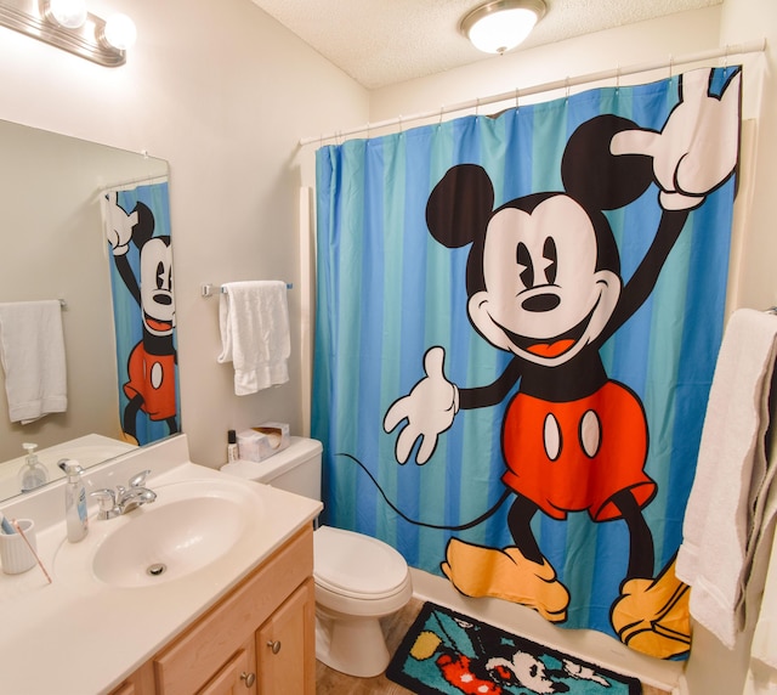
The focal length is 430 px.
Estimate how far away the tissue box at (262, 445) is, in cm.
174.7
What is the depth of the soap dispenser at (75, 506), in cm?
106.2
